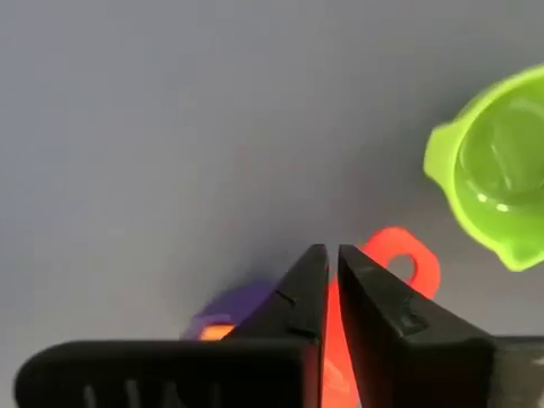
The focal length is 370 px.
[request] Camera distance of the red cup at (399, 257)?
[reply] Somewhere near 0.167 meters.
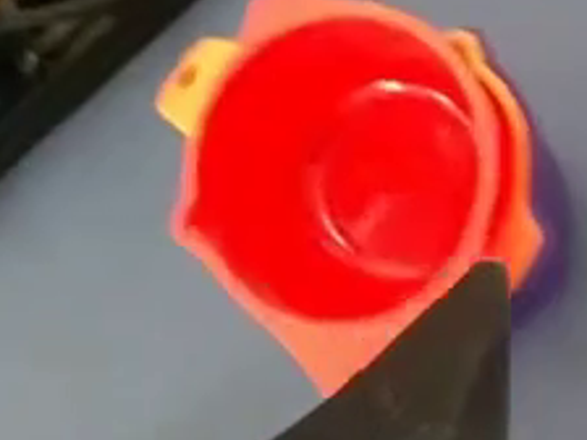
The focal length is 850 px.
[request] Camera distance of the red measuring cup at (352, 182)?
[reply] Somewhere near 0.225 meters.
